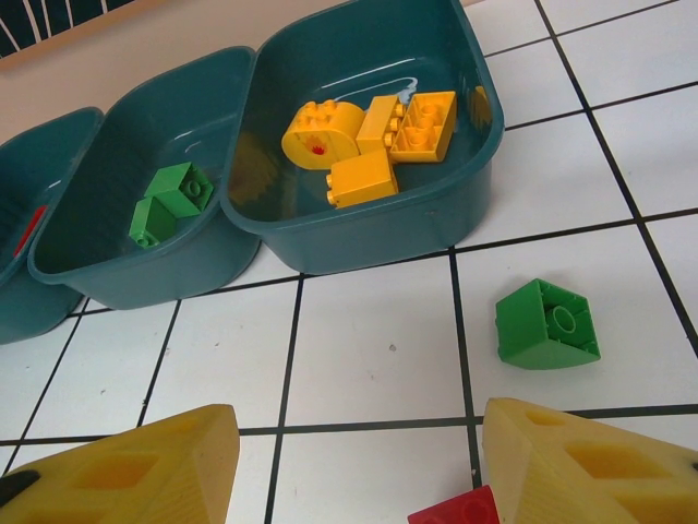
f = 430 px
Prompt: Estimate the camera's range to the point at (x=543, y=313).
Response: about 7.3 inches

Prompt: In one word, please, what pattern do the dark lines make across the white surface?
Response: Grid

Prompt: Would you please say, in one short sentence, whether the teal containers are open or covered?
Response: The teal containers are open at the top.

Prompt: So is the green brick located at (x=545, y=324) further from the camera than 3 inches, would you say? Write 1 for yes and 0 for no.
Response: 1

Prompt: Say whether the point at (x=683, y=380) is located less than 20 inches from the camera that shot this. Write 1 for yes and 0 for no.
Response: 1

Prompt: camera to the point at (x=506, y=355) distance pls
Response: about 7.8 inches

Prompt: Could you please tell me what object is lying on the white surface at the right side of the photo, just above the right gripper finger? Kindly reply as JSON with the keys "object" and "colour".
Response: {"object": "toy building block", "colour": "green"}

